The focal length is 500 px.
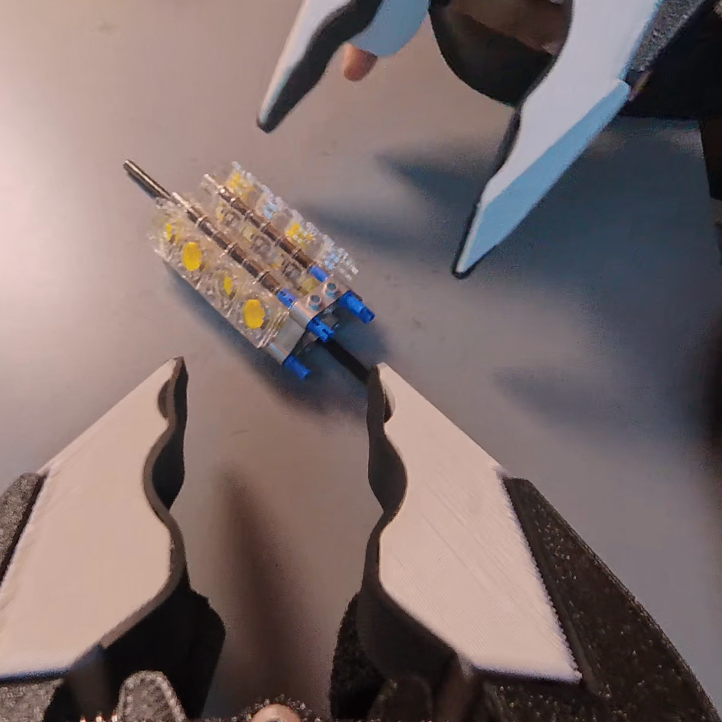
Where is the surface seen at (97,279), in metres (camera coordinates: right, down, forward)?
(-0.103, -0.031, 0.182)

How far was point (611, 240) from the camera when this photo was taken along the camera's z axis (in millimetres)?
262

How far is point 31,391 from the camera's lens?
15.4 centimetres

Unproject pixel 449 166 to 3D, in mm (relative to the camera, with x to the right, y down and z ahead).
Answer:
(39, -91, 262)

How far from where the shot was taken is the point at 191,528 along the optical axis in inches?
5.77

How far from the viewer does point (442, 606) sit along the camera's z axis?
0.069 meters

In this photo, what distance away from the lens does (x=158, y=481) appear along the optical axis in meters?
0.089

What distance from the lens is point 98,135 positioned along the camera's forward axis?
21.8 centimetres

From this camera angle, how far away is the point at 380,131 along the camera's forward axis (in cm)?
26.3

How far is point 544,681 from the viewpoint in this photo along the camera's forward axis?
0.201ft

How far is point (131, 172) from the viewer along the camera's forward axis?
0.209 m

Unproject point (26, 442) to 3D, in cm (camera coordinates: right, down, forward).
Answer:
(-11.0, 2.7, 14.5)
